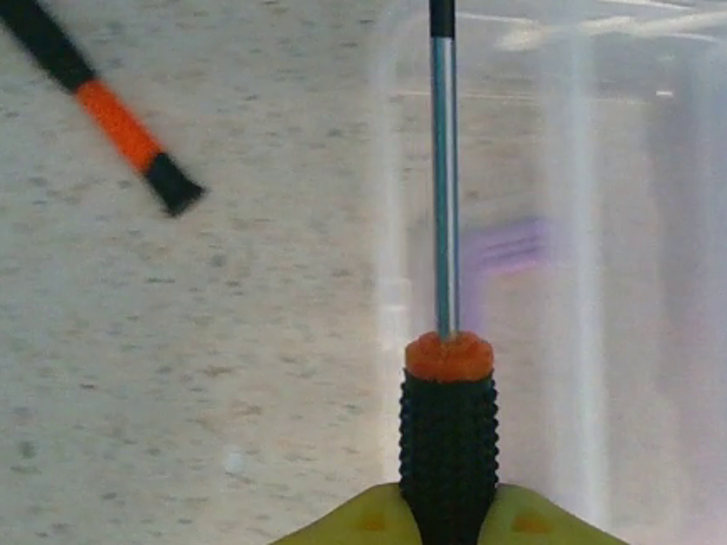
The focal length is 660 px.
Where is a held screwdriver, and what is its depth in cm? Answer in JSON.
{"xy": [446, 424], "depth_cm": 7.9}
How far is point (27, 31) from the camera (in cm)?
20.0
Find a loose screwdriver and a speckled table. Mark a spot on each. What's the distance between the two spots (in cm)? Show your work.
Loose screwdriver: pixel (71, 71), depth ≈ 20.4 cm
Speckled table: pixel (155, 441), depth ≈ 22.2 cm
Offset in the image plane ≈ 12.2 cm
Depth offset = 22.2 − 20.4 = 1.8 cm
Distance = √(offset in the image plane² + depth offset²) = √(12.2² + 1.8²) = 12.3 cm
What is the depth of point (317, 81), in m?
0.239
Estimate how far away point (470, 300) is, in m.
0.259
